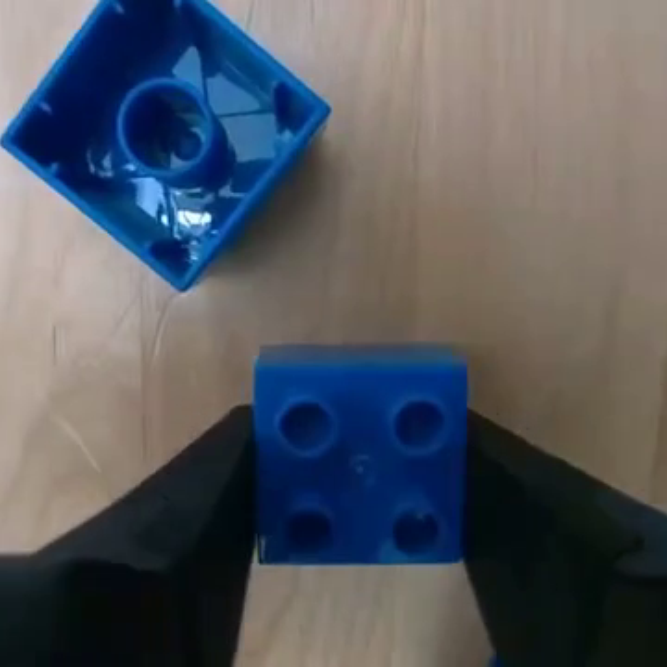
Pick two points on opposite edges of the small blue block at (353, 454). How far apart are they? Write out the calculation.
Actual span ≈ 3.1 cm
Edges: (256, 454), (464, 454)
Span in the image = 464 - 256 = 208 px
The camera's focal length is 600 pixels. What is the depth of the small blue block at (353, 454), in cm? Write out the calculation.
Depth = focal length · actual span / span in the image = 600 · 3.1 / 208 = 8.9 cm
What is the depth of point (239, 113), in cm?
9.4
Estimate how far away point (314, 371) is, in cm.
8.8
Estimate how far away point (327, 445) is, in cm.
8.8
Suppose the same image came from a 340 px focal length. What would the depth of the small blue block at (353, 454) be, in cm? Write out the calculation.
Depth = focal length · actual span / span in the image = 340 · 3.1 / 208 = 5.1 cm
